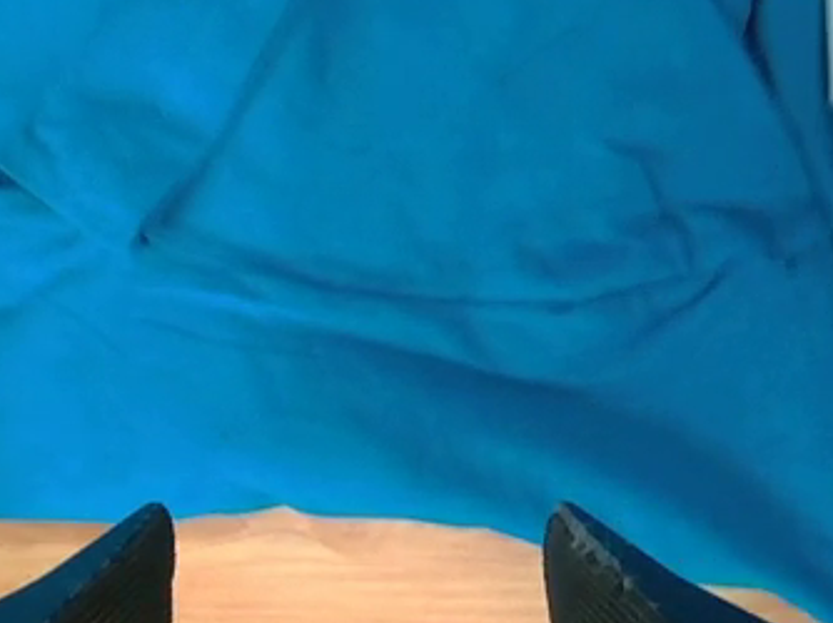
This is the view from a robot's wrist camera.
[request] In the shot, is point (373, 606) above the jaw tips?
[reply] No.
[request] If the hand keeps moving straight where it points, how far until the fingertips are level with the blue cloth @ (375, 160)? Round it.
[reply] Close to 4 in.
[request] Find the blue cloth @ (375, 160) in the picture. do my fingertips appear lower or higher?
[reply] The fingertips are lower in the picture.
